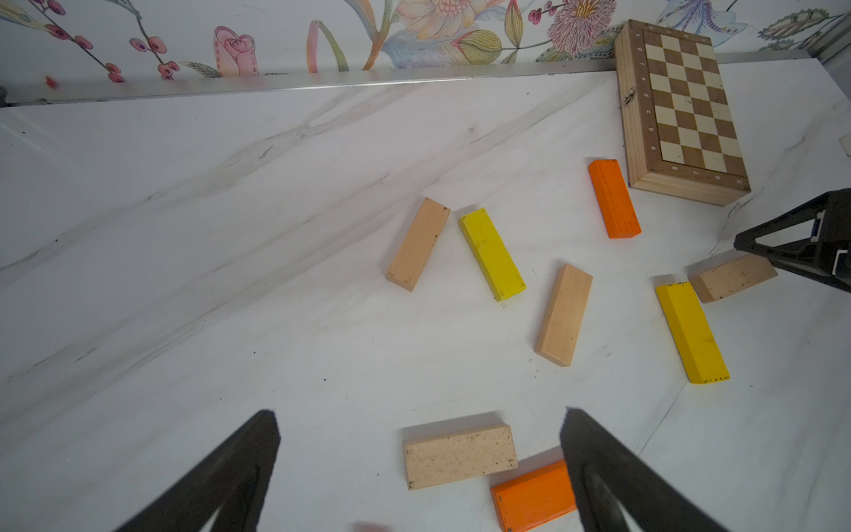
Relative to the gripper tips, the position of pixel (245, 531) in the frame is lower.
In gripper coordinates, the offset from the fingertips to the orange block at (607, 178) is 21.1 centimetres right, 1.2 centimetres up and 27.8 centimetres forward.
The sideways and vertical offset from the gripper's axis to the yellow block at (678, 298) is 25.5 centimetres right and 7.8 centimetres down.
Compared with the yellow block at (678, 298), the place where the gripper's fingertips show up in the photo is lower.
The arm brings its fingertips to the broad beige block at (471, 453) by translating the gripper 3.9 centimetres right, 14.7 centimetres down and 8.4 centimetres forward.
